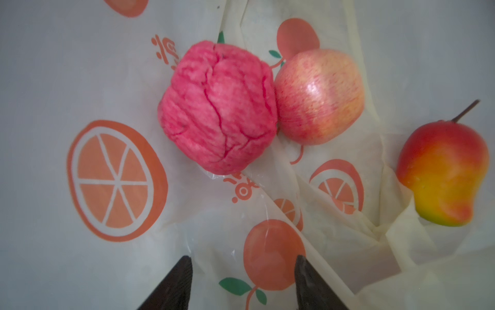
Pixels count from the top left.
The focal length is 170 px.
<question>Where is the pink wrinkly fruit near 220,112 vertically relative to where my hand is pointing, in the wrist camera image? Measure in centimetres.</question>
<answer>Jog 6.8 centimetres up.</answer>
<question>My hand camera: how far up or down to the pale red round fruit near 320,97 from my aim? Measure in centimetres.</question>
<answer>Nudge it 7.3 centimetres up.</answer>
<question>how much further forward from fingertips to the pink wrinkly fruit near 220,112
Measure in centimetres.</question>
<answer>3.2 centimetres along the approach axis.</answer>
<question>how far in front of the tool tip is the pale red round fruit near 320,97, along the approach
Measure in centimetres.</question>
<answer>5.8 centimetres or so.</answer>
<question>What is the lateral distance, with direction, from the gripper tips to the pink wrinkly fruit near 220,112? Measure in centimetres.</question>
<answer>1.2 centimetres left, more or less.</answer>
<question>how far is the pale red round fruit near 320,97 off the gripper centerline, left or right? Measure in centimetres.</question>
<answer>Roughly 5.1 centimetres right for the pale red round fruit near 320,97.</answer>
